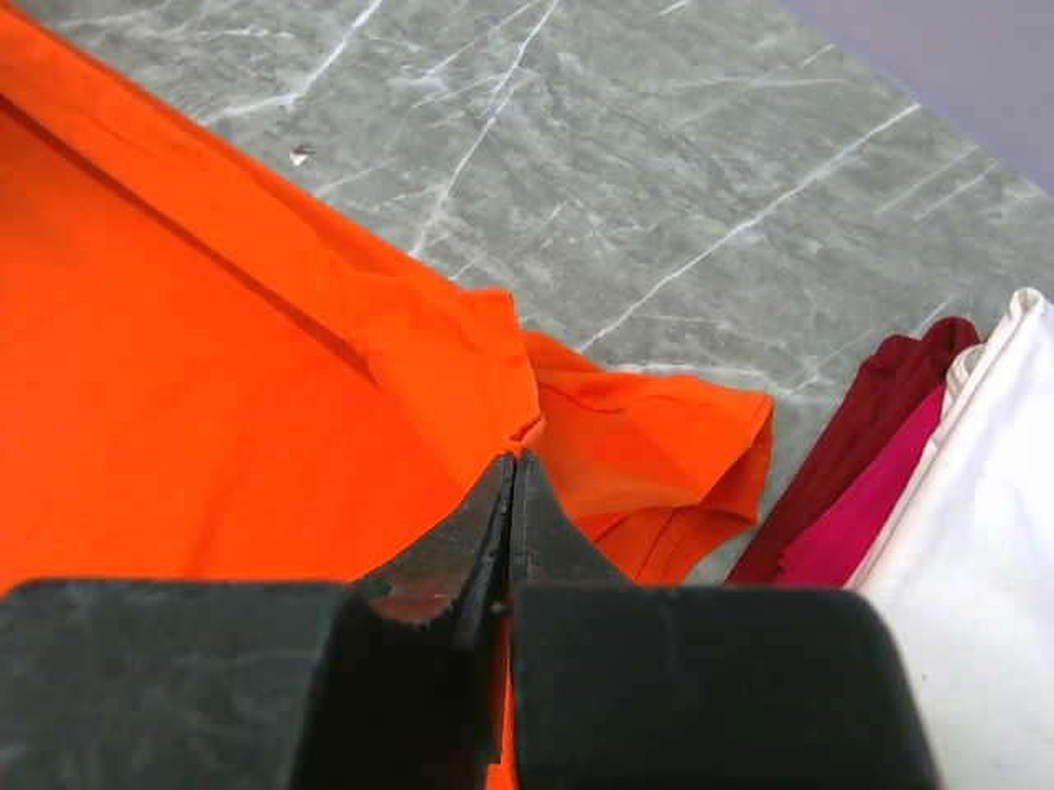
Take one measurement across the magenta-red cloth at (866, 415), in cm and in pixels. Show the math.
Real size ≈ 18.9 cm
Endpoints: (728, 576), (950, 318)
Size in the image = sqrt((950 - 728)^2 + (576 - 318)^2) = 340 px
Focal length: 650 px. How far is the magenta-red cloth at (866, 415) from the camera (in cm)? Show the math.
Depth = focal length * real size / size in the image = 650 * 18.9 / 340 = 36.1 cm
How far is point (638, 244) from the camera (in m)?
0.386
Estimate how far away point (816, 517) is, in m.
0.333
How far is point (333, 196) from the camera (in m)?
0.381
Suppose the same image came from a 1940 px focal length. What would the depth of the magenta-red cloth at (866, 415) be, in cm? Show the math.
Depth = focal length * real size / size in the image = 1940 * 18.9 / 340 = 107.8 cm
